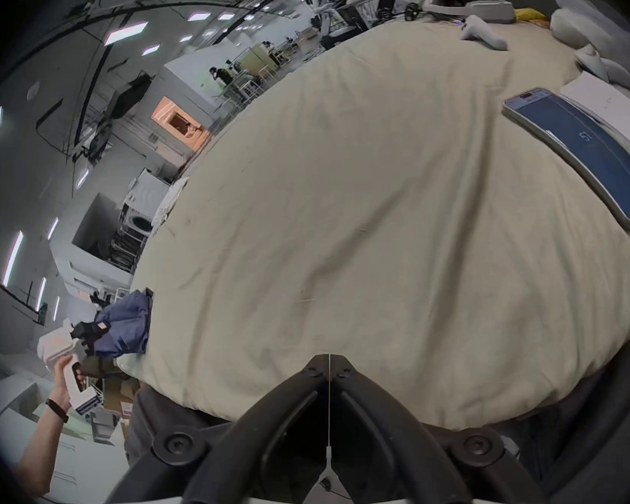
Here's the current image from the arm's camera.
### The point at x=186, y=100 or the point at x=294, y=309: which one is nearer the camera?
the point at x=294, y=309

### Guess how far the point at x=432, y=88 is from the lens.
17.7 cm

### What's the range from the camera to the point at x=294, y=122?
33.2 cm

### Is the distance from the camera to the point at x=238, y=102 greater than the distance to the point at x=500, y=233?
yes

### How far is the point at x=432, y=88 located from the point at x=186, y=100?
763.6 cm

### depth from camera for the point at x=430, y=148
14.7 cm

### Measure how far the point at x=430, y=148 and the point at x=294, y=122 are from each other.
26.6 cm

